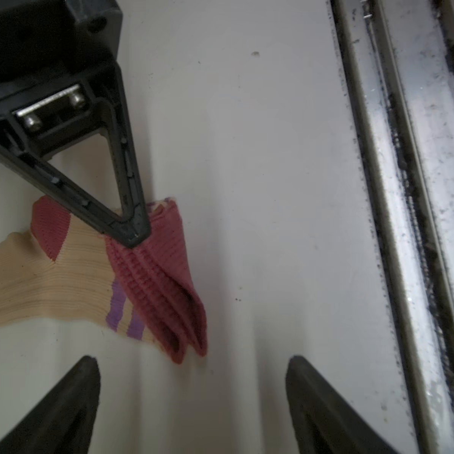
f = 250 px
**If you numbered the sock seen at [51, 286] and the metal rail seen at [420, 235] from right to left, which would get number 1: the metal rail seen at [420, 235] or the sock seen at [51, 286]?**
the metal rail

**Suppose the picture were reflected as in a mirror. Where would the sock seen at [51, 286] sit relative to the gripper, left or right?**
right

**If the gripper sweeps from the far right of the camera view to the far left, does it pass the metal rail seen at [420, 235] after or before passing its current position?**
before

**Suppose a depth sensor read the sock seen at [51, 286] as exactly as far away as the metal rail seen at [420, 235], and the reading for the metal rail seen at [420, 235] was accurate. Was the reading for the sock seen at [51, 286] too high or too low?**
too low

